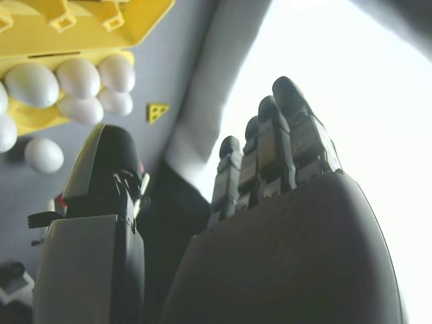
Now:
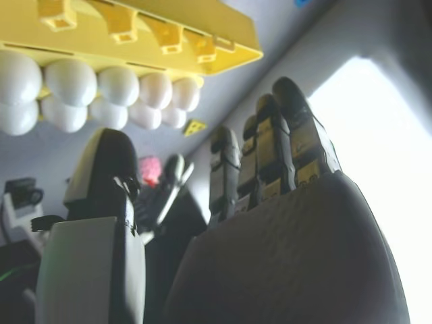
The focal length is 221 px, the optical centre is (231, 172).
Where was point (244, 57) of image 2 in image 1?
[159, 10]
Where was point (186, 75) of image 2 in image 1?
[109, 52]
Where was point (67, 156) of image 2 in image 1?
[35, 181]
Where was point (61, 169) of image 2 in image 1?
[36, 195]
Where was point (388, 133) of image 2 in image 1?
[349, 47]
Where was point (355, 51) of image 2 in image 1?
out of view
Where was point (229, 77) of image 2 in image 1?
[168, 44]
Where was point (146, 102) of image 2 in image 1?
[74, 95]
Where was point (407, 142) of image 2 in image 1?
[371, 49]
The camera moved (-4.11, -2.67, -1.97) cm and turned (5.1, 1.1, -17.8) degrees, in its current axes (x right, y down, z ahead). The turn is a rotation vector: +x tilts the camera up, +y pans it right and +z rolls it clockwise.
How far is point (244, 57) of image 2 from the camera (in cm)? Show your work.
Same point in image 1: (159, 10)
Lens distortion: small
Without the rotation = (159, 10) rotated by (-5.1, -1.1, 17.8) degrees = (206, 24)
Shift in x = 206 − 244 = -38 px
Pixels from centre = 206 − 231 = -25 px
Depth = (focal length × move right − pixels from centre × move ahead) / shift = (221 × (-4.11) − (-25) × (-1.97)) / (-38) = (-908.31 − 49.25) / (-38) = -957.56 / (-38) = 25.2 cm
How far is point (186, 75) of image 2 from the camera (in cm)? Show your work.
Same point in image 1: (109, 52)
Lens distortion: small
Without the rotation = (109, 52) rotated by (-5.1, -1.1, 17.8) degrees = (148, 45)
Shift in x = 148 − 186 = -38 px
Pixels from centre = 148 − 231 = -83 px
Depth = (focal length × move right − pixels from centre × move ahead) / shift = (221 × (-4.11) − (-83) × (-1.97)) / (-38) = (-908.31 − 163.51) / (-38) = -1071.82 / (-38) = 28.2 cm
